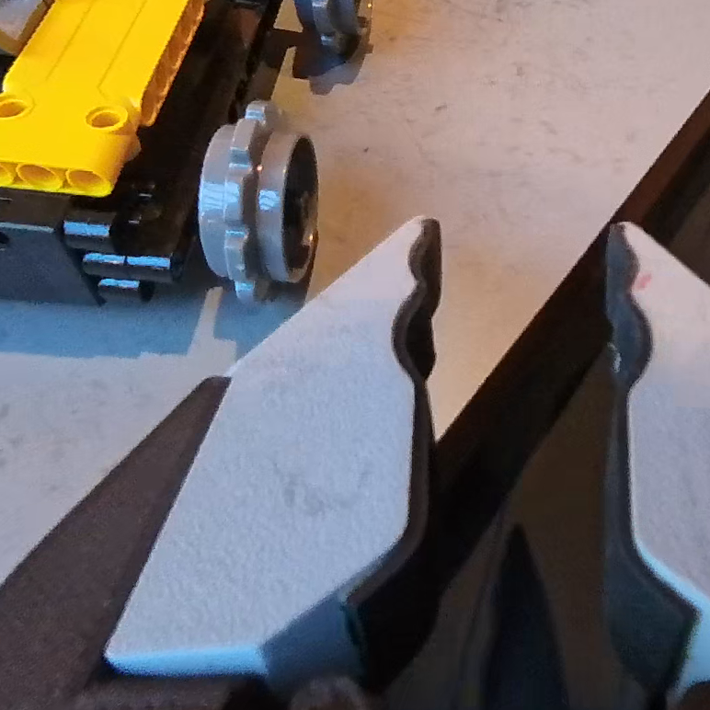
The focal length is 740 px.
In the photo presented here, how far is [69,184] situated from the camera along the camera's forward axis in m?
0.141

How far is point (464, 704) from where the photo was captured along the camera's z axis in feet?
0.446

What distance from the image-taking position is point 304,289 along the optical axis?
6.71 inches

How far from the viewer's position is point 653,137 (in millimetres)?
185

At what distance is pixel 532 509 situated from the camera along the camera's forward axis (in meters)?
0.152

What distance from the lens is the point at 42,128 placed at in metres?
0.142

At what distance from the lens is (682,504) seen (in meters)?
0.072
